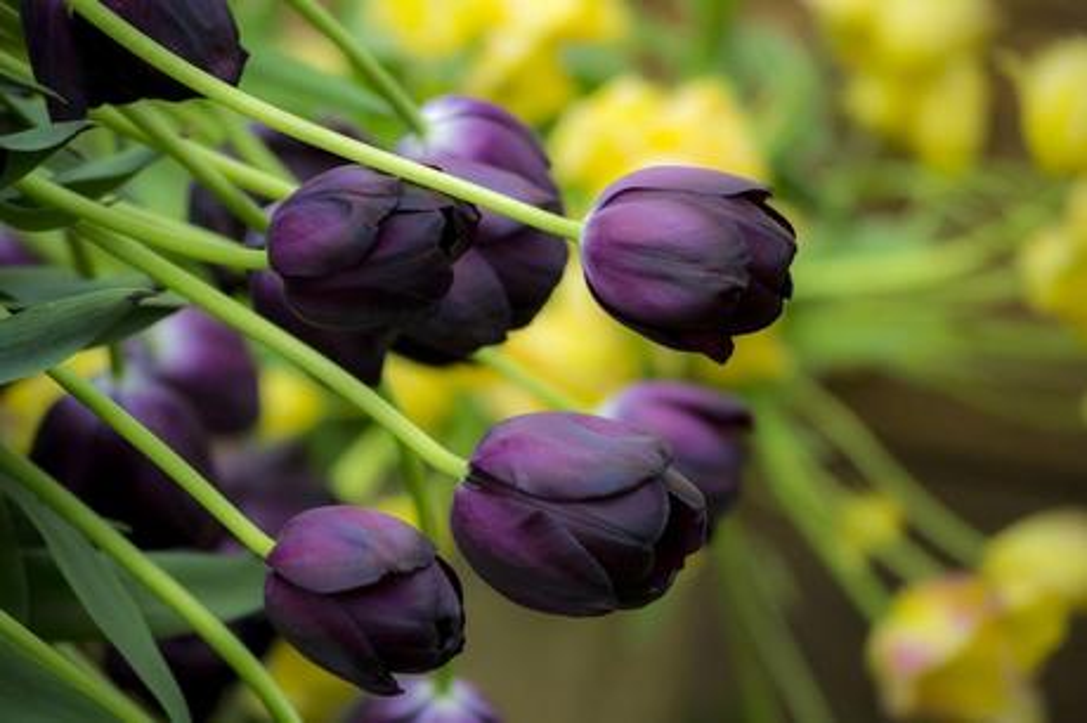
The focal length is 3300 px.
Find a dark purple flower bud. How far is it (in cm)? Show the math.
Pixel: (575, 513)
Edges: (454, 497), (705, 535)
Apparent size = sqrt((705 - 454)^2 + (535 - 497)^2) = 254 px
True size ≈ 6.0 cm
Distance from the camera = focal length * true size / apparent size = 3300 * 6.0 / 254 = 78.0 cm
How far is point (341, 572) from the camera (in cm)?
78.4
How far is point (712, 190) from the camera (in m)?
0.78
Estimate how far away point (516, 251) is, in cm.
84.2
